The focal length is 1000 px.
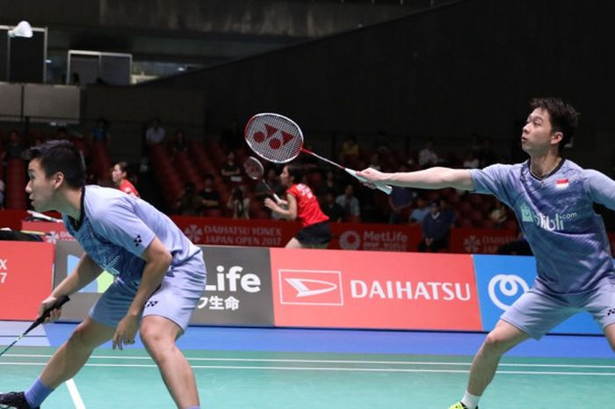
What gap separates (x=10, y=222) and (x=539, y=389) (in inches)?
384

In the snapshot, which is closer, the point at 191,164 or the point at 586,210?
the point at 586,210

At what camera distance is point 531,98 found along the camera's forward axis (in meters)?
20.1

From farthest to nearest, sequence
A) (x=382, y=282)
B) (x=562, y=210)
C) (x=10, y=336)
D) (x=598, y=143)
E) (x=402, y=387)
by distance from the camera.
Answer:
(x=598, y=143)
(x=382, y=282)
(x=10, y=336)
(x=402, y=387)
(x=562, y=210)

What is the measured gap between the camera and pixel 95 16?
76.6ft

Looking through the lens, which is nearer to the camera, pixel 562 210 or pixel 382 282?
pixel 562 210

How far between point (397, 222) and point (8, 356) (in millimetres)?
9929

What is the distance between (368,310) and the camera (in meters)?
9.55

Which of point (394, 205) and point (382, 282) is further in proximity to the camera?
point (394, 205)

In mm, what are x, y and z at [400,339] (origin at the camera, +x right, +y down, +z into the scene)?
(848, 1230, 9117)

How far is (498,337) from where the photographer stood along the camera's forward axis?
494 cm

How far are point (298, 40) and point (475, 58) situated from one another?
17.5ft

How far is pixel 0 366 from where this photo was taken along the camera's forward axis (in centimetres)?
690

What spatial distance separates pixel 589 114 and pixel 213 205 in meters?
9.04

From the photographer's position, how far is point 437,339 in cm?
924

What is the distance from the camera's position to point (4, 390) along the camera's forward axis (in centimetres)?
603

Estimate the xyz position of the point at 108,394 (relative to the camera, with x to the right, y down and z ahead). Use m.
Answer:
(-1.21, 1.16, 6.07)

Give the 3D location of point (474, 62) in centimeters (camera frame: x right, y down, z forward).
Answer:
(344, -293, 2050)

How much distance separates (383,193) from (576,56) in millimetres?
5361

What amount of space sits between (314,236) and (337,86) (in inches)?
392

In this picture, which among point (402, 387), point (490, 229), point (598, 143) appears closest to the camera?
point (402, 387)

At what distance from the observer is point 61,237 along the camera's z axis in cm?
1190

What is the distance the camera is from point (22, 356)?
289 inches
